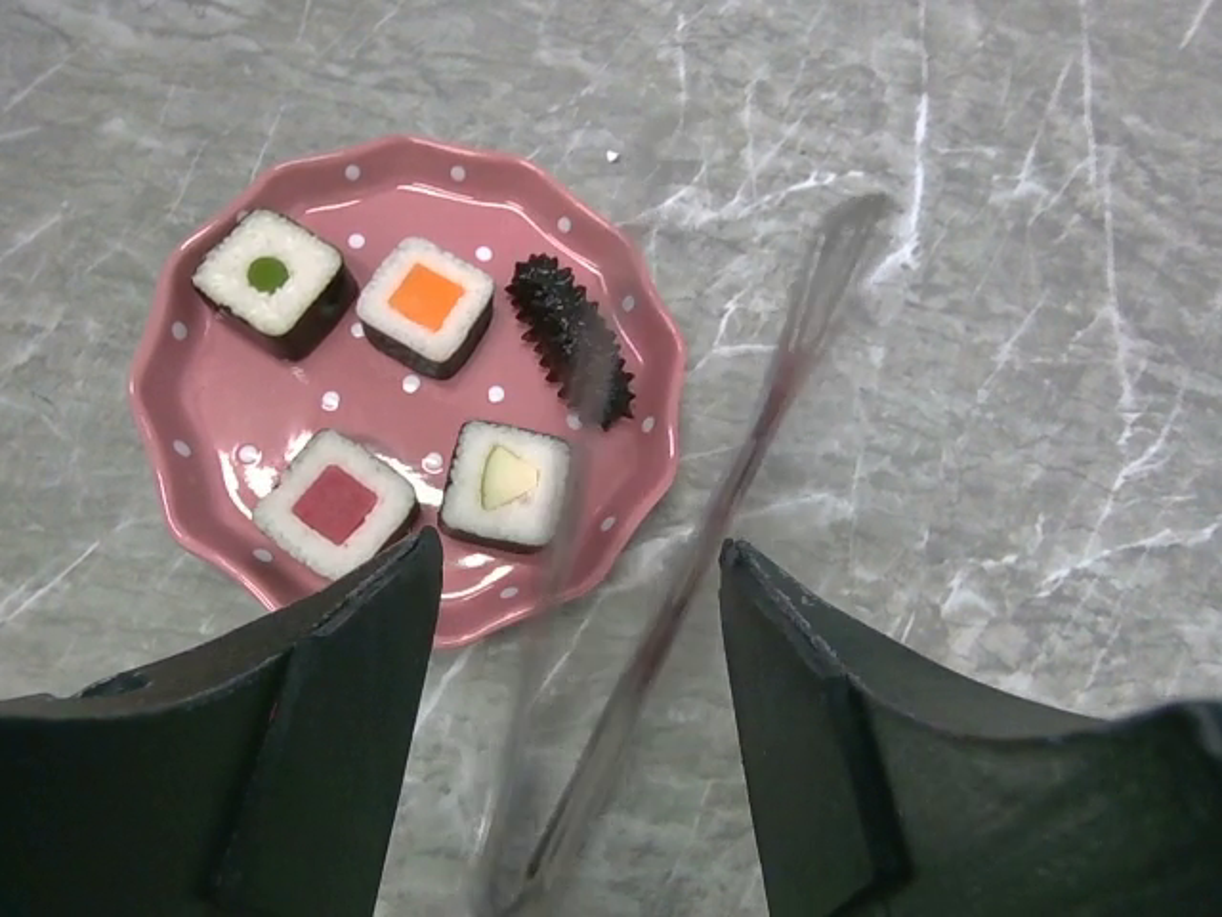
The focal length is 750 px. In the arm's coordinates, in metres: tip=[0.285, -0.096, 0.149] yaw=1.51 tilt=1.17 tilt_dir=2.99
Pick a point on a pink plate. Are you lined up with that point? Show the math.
Pink plate: pixel (226, 411)
Going straight down, the gripper lands at: (519, 604)
Gap right in the image ≈ -0.107 m
Gap up in the image ≈ 0.066 m
Image right, in the arm's axes = (cos(yaw), sin(yaw)) = (cos(1.51), sin(1.51)) = (0.061, 0.998)
Image up, in the arm's axes = (-sin(yaw), cos(yaw)) = (-0.998, 0.061)
Move = gap right · image right + gap up · image up = -0.107 · (0.061, 0.998) + 0.066 · (-0.998, 0.061) = (-0.072, -0.103) m
Goal = tip + move = (0.285, -0.096) + (-0.072, -0.103) = (0.213, -0.199) m
Length of the move = √((-0.072)² + (-0.103)²) = 0.126 m
Lined up (within 0.02 m)? 0.126 ≥ 0.02, so no
